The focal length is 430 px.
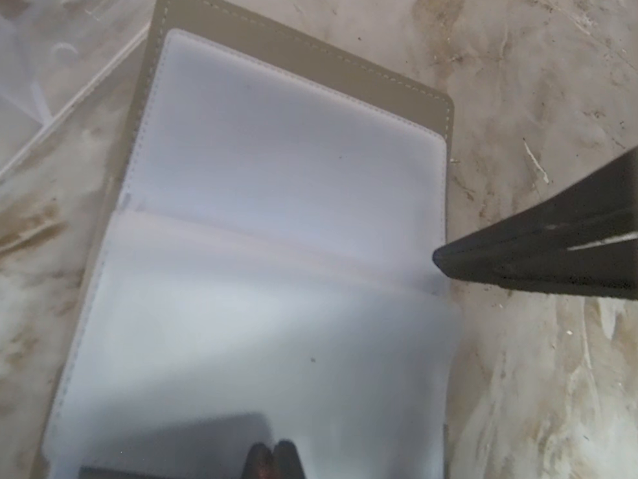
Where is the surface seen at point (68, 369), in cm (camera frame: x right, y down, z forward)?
(-5.3, 2.6, 8.8)

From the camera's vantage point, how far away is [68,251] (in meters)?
0.098

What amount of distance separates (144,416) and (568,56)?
9.41 inches

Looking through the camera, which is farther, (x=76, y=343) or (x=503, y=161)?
(x=503, y=161)

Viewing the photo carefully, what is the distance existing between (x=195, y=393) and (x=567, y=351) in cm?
13.3

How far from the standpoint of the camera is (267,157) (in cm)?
11.7

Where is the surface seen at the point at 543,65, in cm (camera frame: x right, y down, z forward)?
(10.2, -7.6, 21.3)

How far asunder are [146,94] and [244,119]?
27 millimetres

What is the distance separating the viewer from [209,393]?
9.4 centimetres

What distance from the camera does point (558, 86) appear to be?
21.3 cm

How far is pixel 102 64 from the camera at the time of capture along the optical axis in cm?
11.4

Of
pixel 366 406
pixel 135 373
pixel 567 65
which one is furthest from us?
pixel 567 65

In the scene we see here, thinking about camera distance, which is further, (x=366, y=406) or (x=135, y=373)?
(x=366, y=406)

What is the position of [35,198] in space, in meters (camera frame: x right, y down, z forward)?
(-0.068, -0.009, 0.097)

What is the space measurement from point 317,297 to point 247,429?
0.106 feet

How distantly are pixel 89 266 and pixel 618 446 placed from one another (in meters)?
0.176

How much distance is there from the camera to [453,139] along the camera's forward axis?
17.0 cm

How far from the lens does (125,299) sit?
0.299ft

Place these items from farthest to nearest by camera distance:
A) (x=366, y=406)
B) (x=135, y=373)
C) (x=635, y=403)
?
1. (x=635, y=403)
2. (x=366, y=406)
3. (x=135, y=373)

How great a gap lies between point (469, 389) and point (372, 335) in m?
0.045

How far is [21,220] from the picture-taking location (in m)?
0.094

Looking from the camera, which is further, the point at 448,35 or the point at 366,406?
the point at 448,35

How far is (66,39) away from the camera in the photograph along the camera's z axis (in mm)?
111
